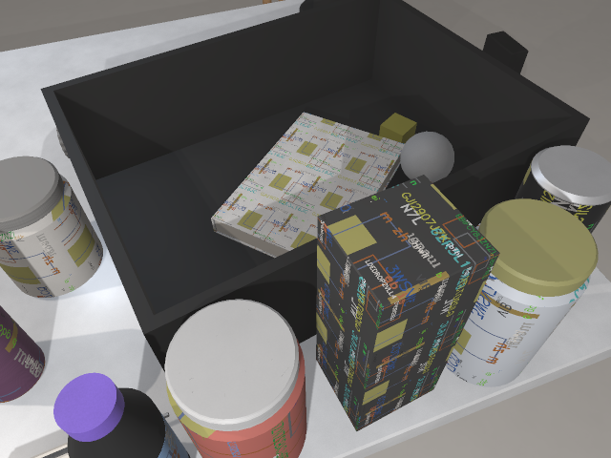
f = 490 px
Please tell me the depth of the ball at (427, 156) as seen from the camera. Round it.
20in
Depth to the jar at (239, 382), please. Round it.
10in
Tell me the distance between the jar at (239, 382) and the book at (305, 183). Round it.
11in
depth of the box at (394, 295)
Round it.
9in
the surface at (591, 131) further from lens than the book at (305, 183)
yes
For my depth test, please say which of the surface at (132, 235) and the surface at (345, 364) is the farther object.
the surface at (132, 235)
